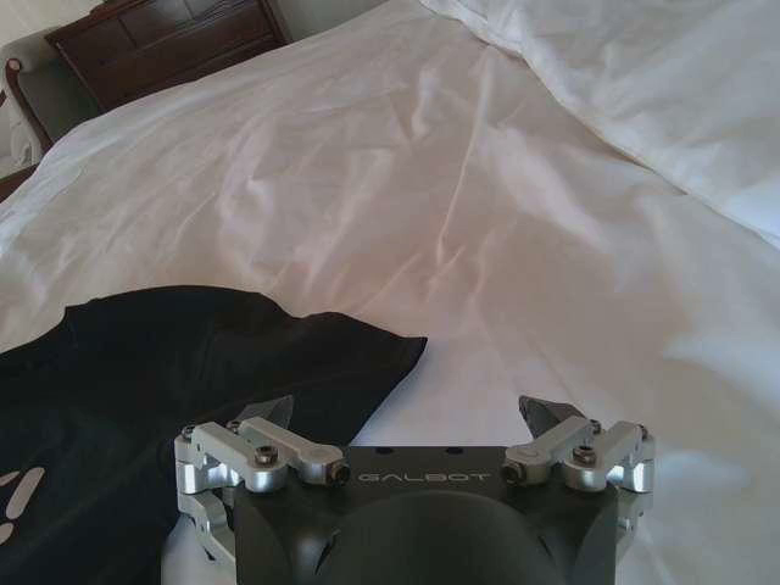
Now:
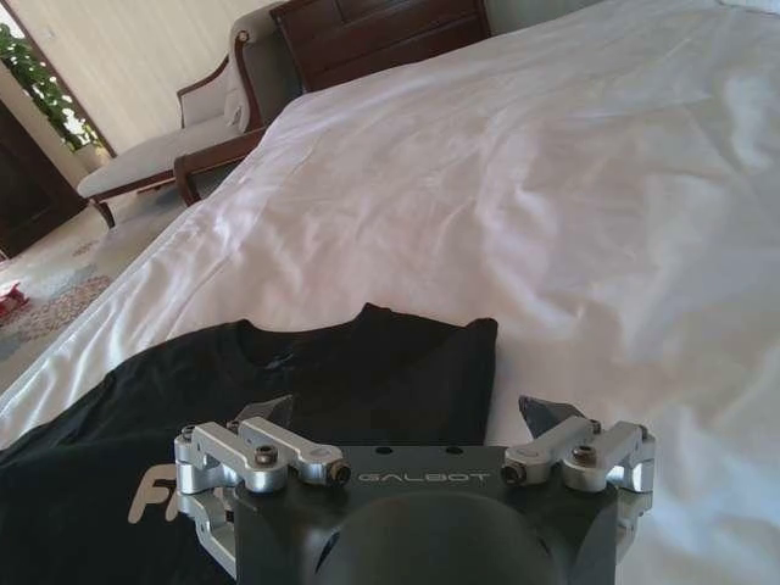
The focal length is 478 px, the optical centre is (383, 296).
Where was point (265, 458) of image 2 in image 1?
on the gripper
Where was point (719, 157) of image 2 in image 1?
[400, 131]
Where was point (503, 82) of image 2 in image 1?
[262, 89]
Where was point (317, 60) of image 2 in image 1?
[114, 87]
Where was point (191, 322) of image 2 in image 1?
out of view
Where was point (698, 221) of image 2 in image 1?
[376, 182]
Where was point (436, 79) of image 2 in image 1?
[207, 93]
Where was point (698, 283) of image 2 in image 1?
[366, 230]
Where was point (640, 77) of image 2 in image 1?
[361, 74]
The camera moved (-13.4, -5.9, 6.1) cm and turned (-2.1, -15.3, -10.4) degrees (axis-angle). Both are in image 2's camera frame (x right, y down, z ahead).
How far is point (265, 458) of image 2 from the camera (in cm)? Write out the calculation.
Match in image 1: it moves with the camera, so can't triangulate
Depth by eye ~ 12.3 cm
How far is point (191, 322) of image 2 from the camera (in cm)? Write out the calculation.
Match in image 1: out of view, so can't triangulate
Depth by eye ~ 59.4 cm
